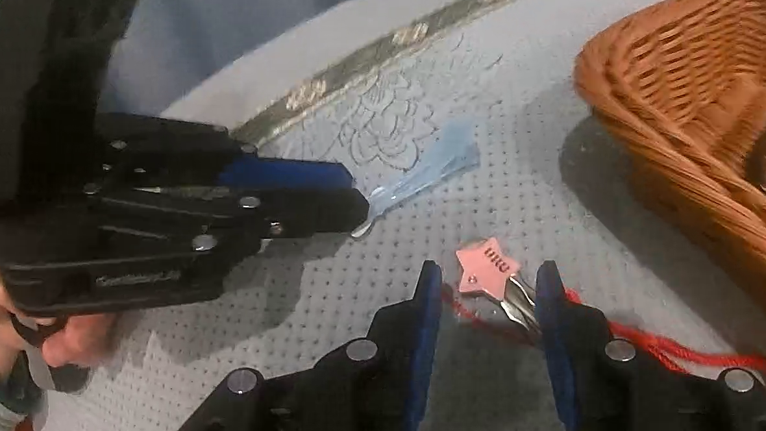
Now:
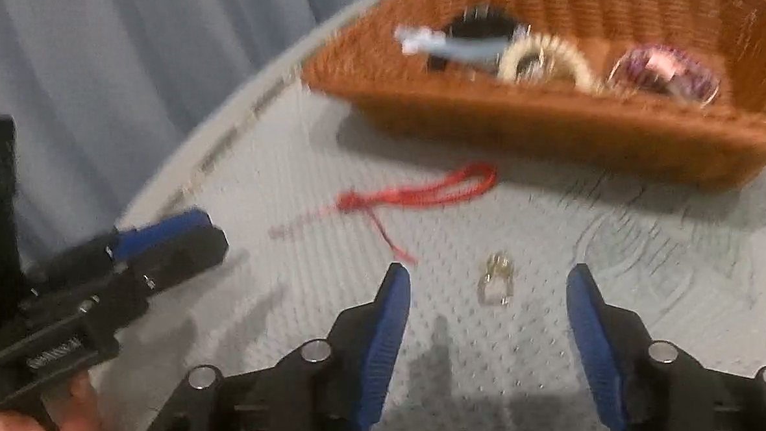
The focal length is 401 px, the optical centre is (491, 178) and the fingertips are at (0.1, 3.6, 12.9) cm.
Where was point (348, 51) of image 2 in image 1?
[641, 56]
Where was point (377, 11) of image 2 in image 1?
[683, 11]
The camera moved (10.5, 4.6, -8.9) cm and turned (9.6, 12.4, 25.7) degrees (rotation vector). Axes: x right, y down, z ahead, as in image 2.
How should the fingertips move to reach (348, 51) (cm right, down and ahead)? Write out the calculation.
Match in image 1: (641, 56)
Lens distortion: too large to triangulate
Depth by eye ≈ 25.3 cm
Right of the camera ≈ -9.8 cm
Down from the camera ≈ -8.7 cm
From the fingertips = (right, down, depth) - fingertips = (-9.8, -8.7, 25.3) - (0.1, 3.6, 12.9) = (-9.9, -12.3, 12.4) cm
Between the fingers? no
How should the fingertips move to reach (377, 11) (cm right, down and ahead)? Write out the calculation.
Match in image 1: (683, 11)
Lens distortion: too large to triangulate
Depth by eye ≈ 27.6 cm
Right of the camera ≈ -8.6 cm
Down from the camera ≈ -12.7 cm
From the fingertips = (right, down, depth) - fingertips = (-8.6, -12.7, 27.6) - (0.1, 3.6, 12.9) = (-8.7, -16.3, 14.7) cm
Between the fingers? no
